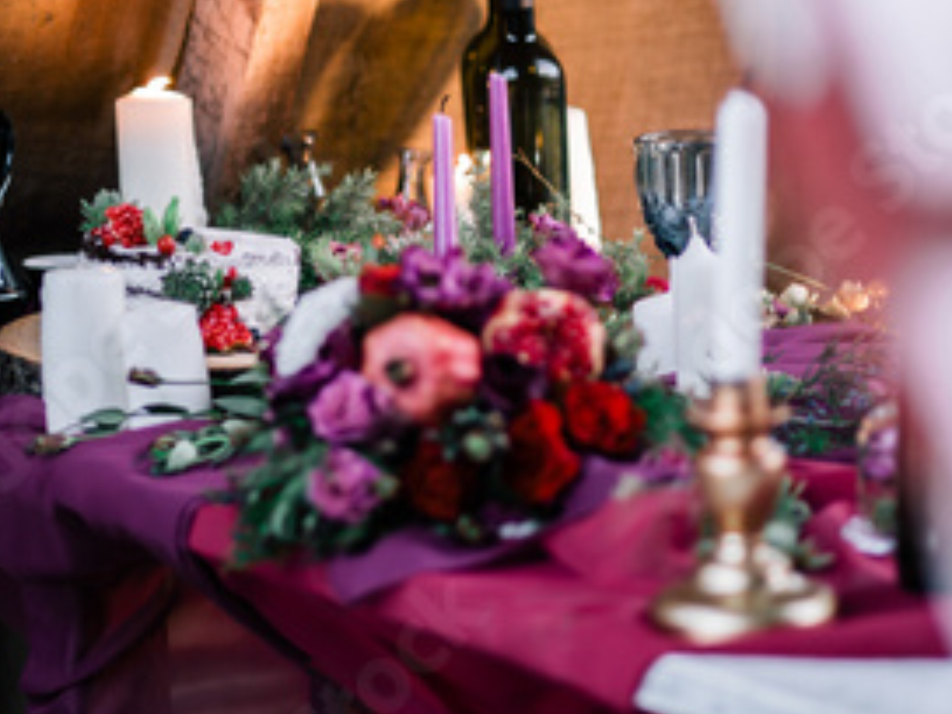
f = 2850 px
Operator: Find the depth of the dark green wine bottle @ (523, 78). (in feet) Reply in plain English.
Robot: I'd estimate 7.3 feet.
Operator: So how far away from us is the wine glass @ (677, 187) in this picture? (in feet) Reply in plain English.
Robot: It's 6.1 feet away.
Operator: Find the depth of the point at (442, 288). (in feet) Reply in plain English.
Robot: Looks like 5.0 feet.
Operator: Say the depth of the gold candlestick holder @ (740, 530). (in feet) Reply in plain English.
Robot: Its depth is about 4.5 feet.
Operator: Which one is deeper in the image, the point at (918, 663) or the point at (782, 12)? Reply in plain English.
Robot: The point at (918, 663), by depth.
